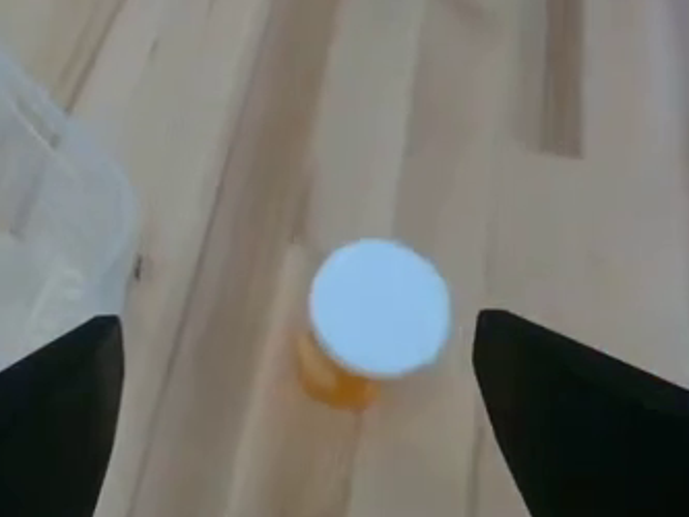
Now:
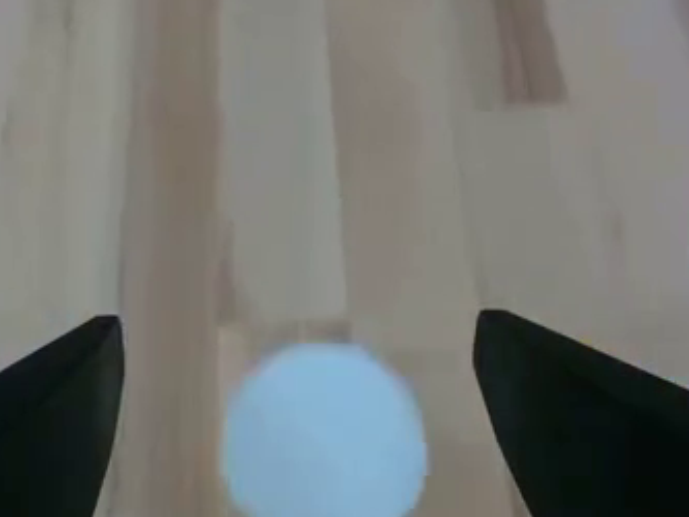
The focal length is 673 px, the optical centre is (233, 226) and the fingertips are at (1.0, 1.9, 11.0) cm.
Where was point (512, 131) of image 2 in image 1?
[536, 167]
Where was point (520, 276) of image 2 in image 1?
[519, 270]
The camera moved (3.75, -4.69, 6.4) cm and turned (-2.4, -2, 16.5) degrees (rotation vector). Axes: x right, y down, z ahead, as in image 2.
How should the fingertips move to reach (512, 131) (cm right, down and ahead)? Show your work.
In image 1: (536, 167)
Lens distortion: small
With the camera's turn undone = (536, 167) rotated by (2.4, 2, -16.5) degrees = (533, 48)
Shift in y = 48 − 131 = -83 px
Pixels from centre = 48 − 226 = -178 px
Depth = (focal length × move down − pixels from centre × move ahead) / shift = (673 × (-4.69) − (-178) × 6.4) / (-83) = (-3156.37 − (-1139.2)) / (-83) = -2017.17 / (-83) = 24.3 cm
Right of the camera = (x − centre x) × depth / focal length = (512 − 233) × 24.3 / 673 = 10.1 cm
Down from the camera = (y − centre y) × depth / focal length = (131 − 226) × 24.3 / 673 = -3.4 cm
From the fingertips = (right, down, depth) − fingertips = (10.1, -3.4, 24.3) − (1.0, 1.9, 11.0) = (9.1, -5.3, 13.3) cm
Is that point where the fingertips would close? no
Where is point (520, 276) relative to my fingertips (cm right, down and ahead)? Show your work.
In image 1: (519, 270)
Lens distortion: small
With the camera's turn undone = (519, 270) rotated by (2.4, 2, -16.5) degrees = (544, 155)
Shift in y = 155 − 276 = -121 px
Pixels from centre = 155 − 226 = -71 px
Depth = (focal length × move down − pixels from centre × move ahead) / shift = (673 × (-4.69) − (-71) × 6.4) / (-121) = (-3156.37 − (-454.4)) / (-121) = -2701.97 / (-121) = 22.3 cm
Right of the camera = (x − centre x) × depth / focal length = (520 − 233) × 22.3 / 673 = 9.5 cm
Down from the camera = (y − centre y) × depth / focal length = (276 − 226) × 22.3 / 673 = 1.7 cm
From the fingertips = (right, down, depth) − fingertips = (9.5, 1.7, 22.3) − (1.0, 1.9, 11.0) = (8.5, -0.2, 11.3) cm
Is that point where the fingertips would close? no
